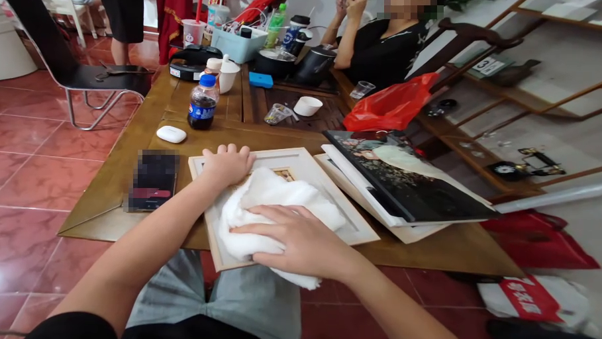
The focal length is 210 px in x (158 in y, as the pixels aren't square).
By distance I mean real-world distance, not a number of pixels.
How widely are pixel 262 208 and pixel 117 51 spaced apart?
195.4cm

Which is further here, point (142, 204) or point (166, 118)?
point (166, 118)

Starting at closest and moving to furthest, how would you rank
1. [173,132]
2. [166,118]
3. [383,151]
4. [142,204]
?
[142,204], [173,132], [166,118], [383,151]

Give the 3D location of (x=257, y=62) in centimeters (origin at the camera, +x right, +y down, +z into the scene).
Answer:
(-16.7, -58.8, 87.4)

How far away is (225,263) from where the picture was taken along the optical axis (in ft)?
0.894

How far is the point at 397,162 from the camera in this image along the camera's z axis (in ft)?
1.888

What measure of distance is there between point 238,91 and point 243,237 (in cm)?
62.6

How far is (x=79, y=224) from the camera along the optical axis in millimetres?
218

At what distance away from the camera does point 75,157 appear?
34.02 inches

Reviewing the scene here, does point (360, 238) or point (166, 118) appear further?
point (166, 118)

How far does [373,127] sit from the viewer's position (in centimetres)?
83.6

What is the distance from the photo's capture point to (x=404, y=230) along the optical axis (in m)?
0.474

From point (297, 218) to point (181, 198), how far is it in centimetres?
15.9

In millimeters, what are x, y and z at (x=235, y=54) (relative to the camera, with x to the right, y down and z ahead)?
(-243, -613, 813)

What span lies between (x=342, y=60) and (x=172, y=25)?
4.000 ft

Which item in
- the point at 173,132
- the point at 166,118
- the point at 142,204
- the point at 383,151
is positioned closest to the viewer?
the point at 142,204

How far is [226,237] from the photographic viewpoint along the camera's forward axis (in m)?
0.278

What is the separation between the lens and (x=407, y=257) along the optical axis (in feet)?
1.582

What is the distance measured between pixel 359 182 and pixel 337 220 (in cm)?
14.4

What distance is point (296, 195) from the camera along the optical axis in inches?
15.25

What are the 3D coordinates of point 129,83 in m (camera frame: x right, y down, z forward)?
(-1.011, -0.729, 1.028)

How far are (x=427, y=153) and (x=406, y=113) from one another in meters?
1.104

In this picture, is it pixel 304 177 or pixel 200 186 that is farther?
pixel 304 177
